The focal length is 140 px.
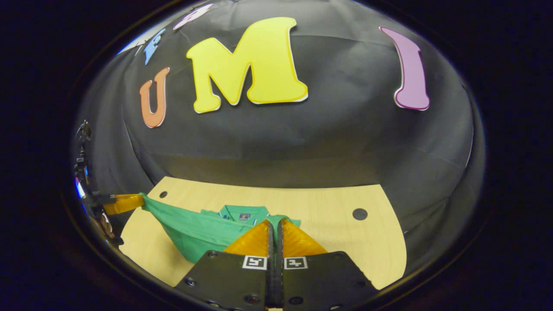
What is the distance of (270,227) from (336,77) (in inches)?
13.01

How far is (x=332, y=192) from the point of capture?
47.9 cm

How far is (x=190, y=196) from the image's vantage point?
0.501 m

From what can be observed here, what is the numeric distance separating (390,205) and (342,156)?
31.3 cm

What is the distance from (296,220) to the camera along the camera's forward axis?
388 millimetres

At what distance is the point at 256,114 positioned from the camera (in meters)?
0.336

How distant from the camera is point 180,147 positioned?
45.6cm

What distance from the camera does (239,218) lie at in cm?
41.0

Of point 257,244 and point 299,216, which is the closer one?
point 257,244

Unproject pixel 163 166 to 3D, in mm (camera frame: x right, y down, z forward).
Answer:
(-631, 46, 574)

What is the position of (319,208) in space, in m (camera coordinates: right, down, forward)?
(0.142, 0.190, 0.425)

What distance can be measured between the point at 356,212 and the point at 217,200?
516mm

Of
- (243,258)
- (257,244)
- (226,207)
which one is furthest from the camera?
(226,207)

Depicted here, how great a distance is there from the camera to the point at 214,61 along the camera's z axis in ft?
0.842

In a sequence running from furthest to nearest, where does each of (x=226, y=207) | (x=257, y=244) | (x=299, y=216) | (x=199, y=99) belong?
(x=226, y=207)
(x=299, y=216)
(x=199, y=99)
(x=257, y=244)

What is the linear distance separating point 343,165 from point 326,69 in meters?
0.313

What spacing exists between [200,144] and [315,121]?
381mm

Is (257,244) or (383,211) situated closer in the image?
(257,244)

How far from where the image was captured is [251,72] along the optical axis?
0.885 feet

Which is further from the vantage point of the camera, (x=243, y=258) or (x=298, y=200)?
(x=298, y=200)

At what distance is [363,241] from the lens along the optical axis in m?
0.274

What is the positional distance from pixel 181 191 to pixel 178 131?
324 mm

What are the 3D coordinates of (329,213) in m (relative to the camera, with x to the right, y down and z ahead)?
(0.170, 0.204, 0.399)
